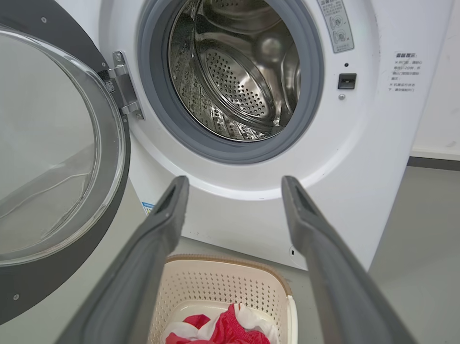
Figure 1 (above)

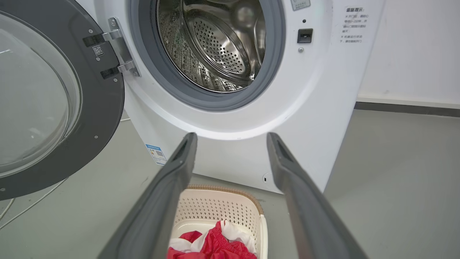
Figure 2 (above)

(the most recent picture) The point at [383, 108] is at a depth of 84.5 cm.
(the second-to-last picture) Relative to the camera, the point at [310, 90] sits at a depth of 35.9 cm.
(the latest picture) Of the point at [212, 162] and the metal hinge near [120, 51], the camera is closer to the metal hinge near [120, 51].
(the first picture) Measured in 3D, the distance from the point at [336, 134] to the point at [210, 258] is 35.5 cm.
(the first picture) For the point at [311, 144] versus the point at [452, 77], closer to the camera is the point at [311, 144].
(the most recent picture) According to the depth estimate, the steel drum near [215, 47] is 74.4 cm from the camera.
